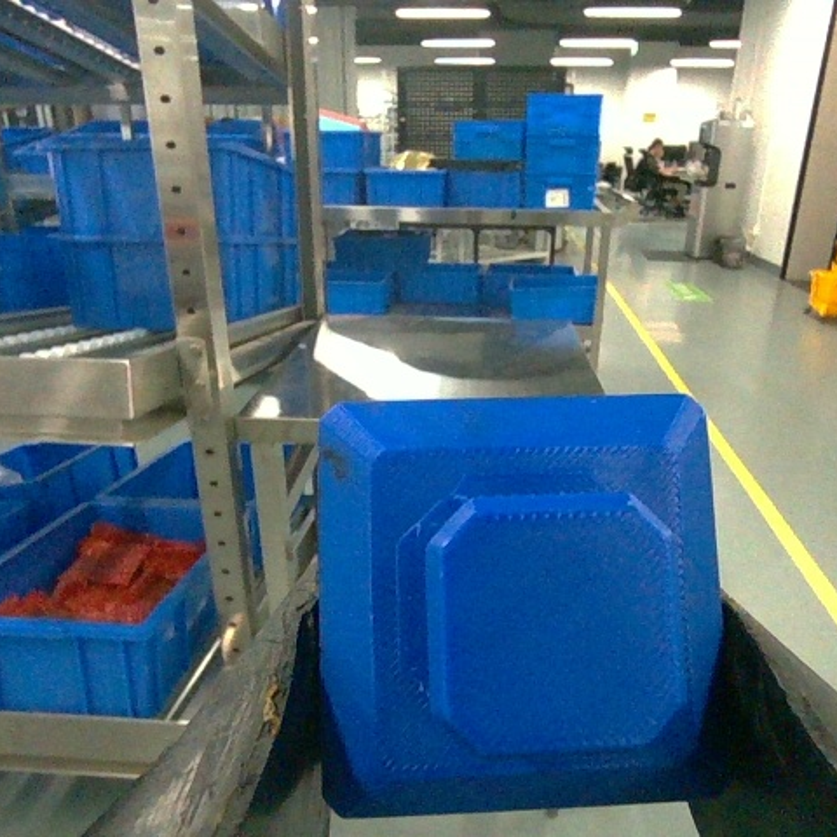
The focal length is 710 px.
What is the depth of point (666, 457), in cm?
7.2
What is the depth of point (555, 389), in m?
1.08
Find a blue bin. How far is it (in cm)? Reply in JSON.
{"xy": [476, 515], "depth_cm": 6.8}
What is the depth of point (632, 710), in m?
0.07
